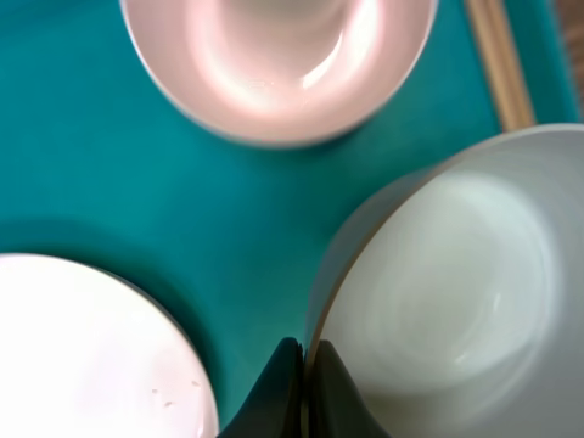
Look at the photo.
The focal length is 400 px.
From the white cup at 490,280 to the surface at 60,134 it is 20.8 cm.
The white cup at 490,280 lies at roughly 13.6 cm from the camera.
How much farther the surface at 304,269 is than the surface at 561,338 from the camera: 7.5 cm.
Looking through the camera, the surface at 490,349 is about 13.9 cm away.
